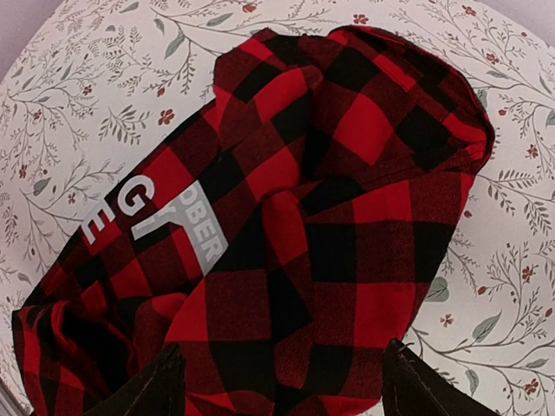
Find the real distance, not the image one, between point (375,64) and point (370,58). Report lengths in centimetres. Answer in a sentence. Between point (375,64) and point (370,58), the distance is 0.7 centimetres.
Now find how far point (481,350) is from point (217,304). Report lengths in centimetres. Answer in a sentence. Between point (217,304) and point (481,350), the distance is 20.3 centimetres.
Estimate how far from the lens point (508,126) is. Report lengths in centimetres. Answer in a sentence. In camera coordinates, point (508,126) has a depth of 20.9 centimetres.
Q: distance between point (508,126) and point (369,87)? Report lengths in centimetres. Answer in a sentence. The segment joining point (508,126) and point (369,87) has a length of 14.5 centimetres.
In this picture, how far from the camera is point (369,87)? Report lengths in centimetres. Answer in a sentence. The estimated depth of point (369,87) from the camera is 20.3 centimetres.
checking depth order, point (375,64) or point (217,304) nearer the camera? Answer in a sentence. Looking at point (375,64) and point (217,304), the camera sits closer to point (217,304).
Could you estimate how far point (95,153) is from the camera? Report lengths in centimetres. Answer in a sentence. The photo places point (95,153) at a depth of 24.7 centimetres.
